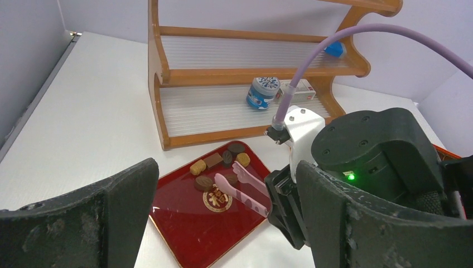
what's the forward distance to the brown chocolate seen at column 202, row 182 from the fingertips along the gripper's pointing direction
About 13.2 cm.
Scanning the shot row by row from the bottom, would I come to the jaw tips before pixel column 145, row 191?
No.
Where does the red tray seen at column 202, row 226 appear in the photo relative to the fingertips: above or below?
The red tray seen at column 202, row 226 appears below the fingertips in the photo.
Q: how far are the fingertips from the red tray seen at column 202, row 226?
It's 29.9 cm.
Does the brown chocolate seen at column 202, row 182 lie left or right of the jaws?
From what I can see, left.
